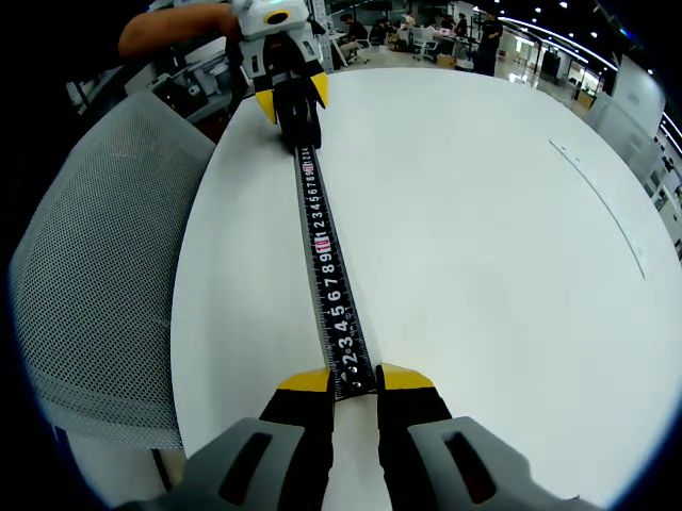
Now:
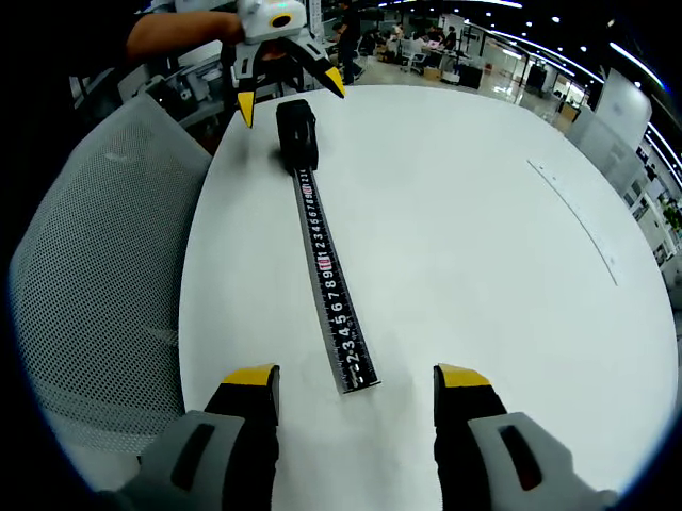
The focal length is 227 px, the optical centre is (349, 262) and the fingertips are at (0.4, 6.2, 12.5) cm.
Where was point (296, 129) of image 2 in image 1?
[294, 104]
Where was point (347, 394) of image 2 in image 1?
[341, 401]
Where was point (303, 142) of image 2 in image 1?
[303, 118]
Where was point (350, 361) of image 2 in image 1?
[346, 362]
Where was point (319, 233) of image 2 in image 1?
[318, 211]
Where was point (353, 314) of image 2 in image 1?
[352, 305]
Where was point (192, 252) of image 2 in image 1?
[189, 240]
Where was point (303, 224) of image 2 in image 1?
[300, 202]
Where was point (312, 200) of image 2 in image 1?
[313, 177]
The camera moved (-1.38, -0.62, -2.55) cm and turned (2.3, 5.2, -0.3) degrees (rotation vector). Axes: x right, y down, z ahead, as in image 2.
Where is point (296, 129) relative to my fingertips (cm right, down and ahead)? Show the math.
In image 1: (294, 104)
Lens distortion: too large to triangulate
Estimated depth: about 22.6 cm
Right of the camera: about -6.1 cm
Down from the camera: about -15.6 cm
Offset = (right, down, depth) - fingertips = (-6.1, -15.6, 22.6) - (0.4, 6.2, 12.5) = (-6.5, -21.8, 10.1) cm
If I closed now, would that point be between the fingertips? no
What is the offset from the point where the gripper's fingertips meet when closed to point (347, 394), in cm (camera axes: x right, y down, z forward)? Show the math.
In image 1: (341, 401)
Lens distortion: significant, but it mostly cancels in the depth
Without the rotation = (341, 401) rotated by (-2.3, -5.2, 0.3) degrees = (319, 415)
Shift in x = 319 - 347 = -28 px
Pixels from centre = 319 - 349 = -30 px
Depth = (focal length * move right - pixels from centre * move ahead) / shift = (227 * (-1.38) - (-30) * (-2.55)) / (-28) = (-313.26 - 76.5) / (-28) = -389.76 / (-28) = 13.9 cm
Right of the camera: about -0.1 cm
Down from the camera: about 9.2 cm
Offset = (right, down, depth) - fingertips = (-0.1, 9.2, 13.9) - (0.4, 6.2, 12.5) = (-0.5, 3.0, 1.4) cm
If I closed now, would that point be between the fingertips? no
